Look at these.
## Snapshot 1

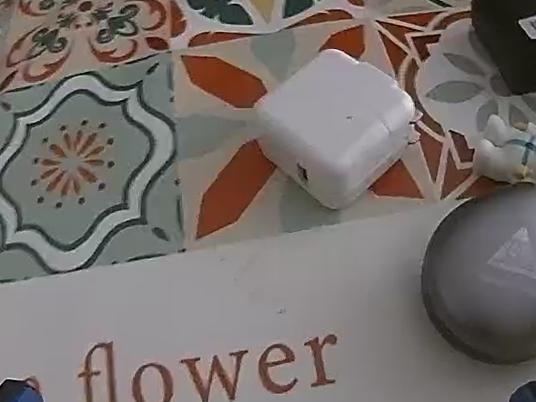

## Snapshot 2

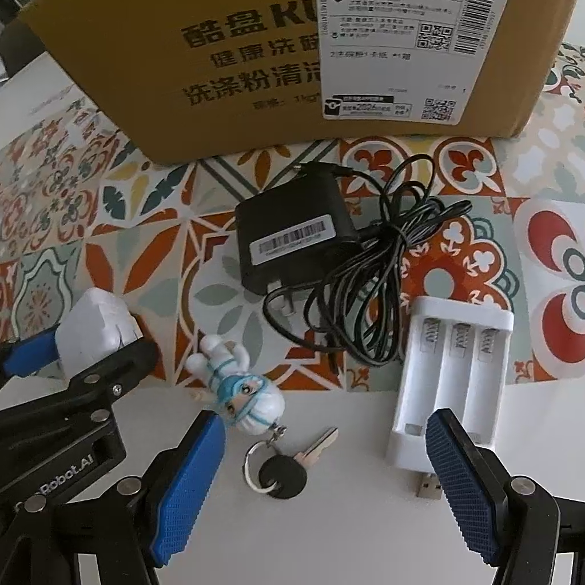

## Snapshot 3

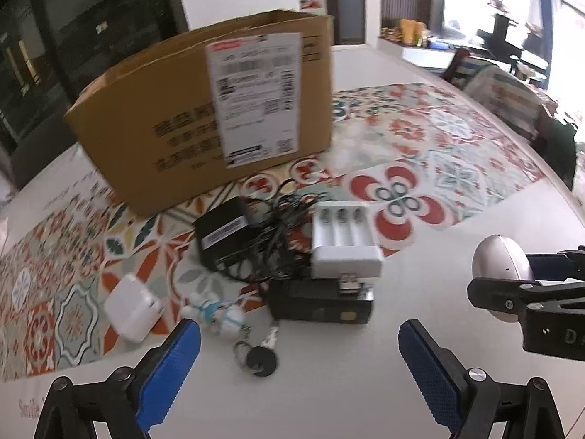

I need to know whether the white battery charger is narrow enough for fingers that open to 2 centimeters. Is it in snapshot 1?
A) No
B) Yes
A
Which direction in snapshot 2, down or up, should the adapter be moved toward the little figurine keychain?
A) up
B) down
B
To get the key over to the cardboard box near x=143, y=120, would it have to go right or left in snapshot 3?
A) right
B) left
B
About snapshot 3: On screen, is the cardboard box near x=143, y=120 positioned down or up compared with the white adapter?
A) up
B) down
A
